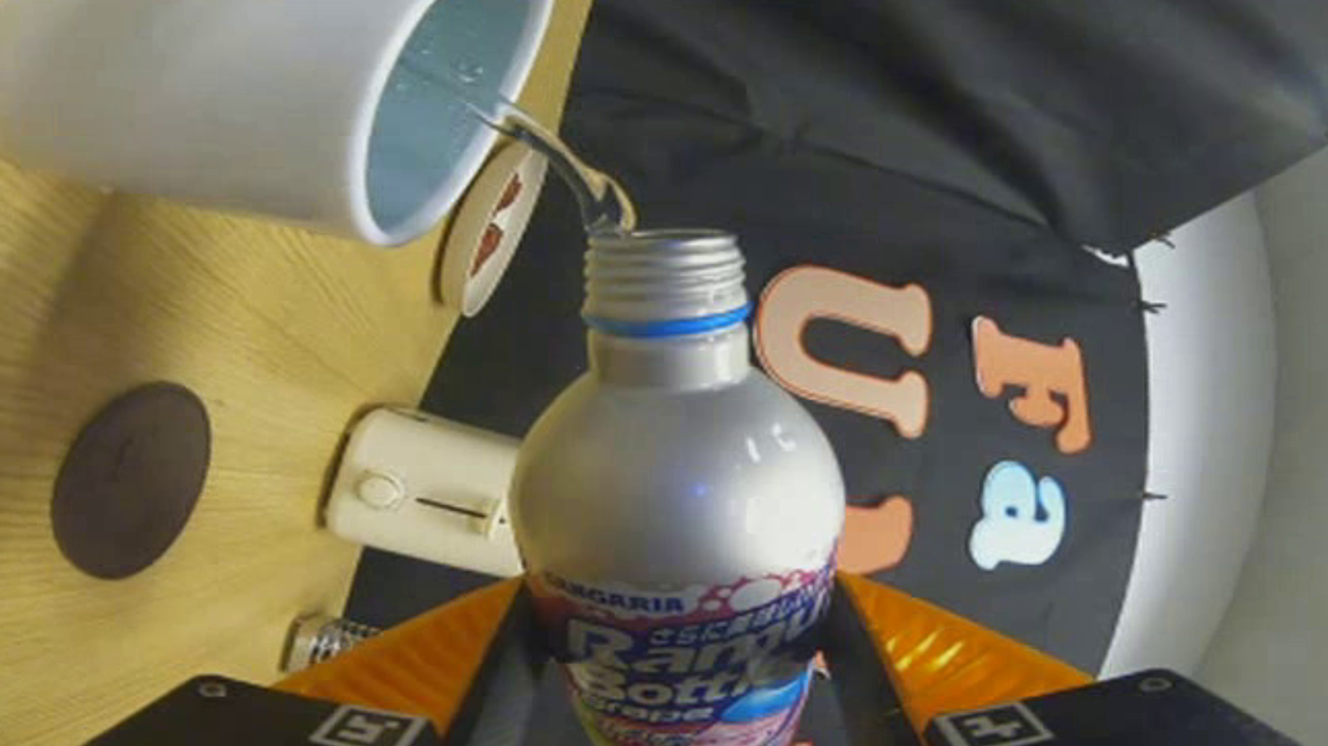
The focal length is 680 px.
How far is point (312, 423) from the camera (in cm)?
37.4
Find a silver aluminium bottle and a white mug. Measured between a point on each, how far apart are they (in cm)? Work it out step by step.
Silver aluminium bottle: pixel (679, 495), depth ~ 10.3 cm
White mug: pixel (229, 52), depth ~ 5.8 cm
Difference across the image ~ 8.3 cm
Depth difference = 10.3 - 5.8 = 4.5 cm
Distance = sqrt(difference across the image**2 + depth difference**2) = sqrt(8.3**2 + 4.5**2) = 9.4 cm
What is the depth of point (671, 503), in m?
0.103
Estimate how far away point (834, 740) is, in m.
0.732
